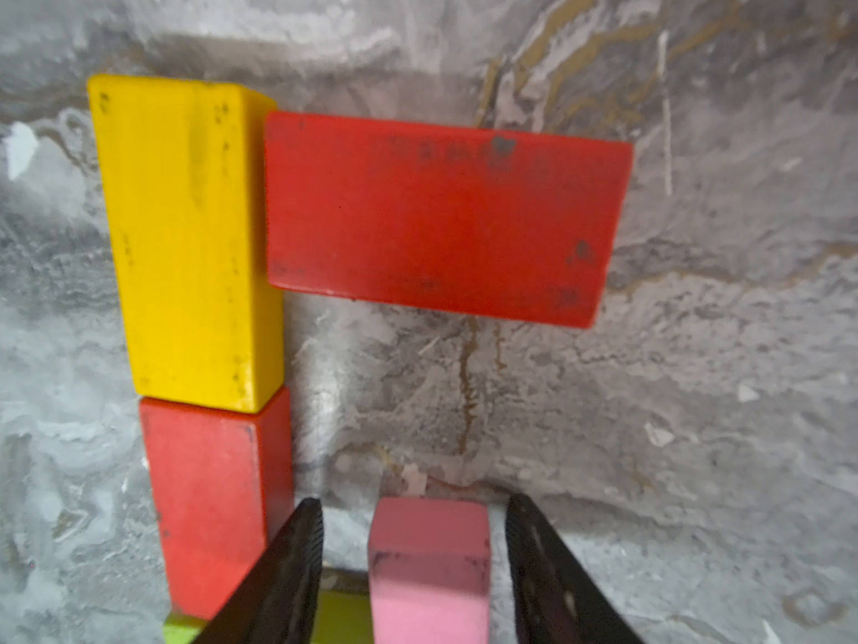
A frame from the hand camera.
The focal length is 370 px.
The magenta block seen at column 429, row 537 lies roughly 10 millimeters from the fingertips.
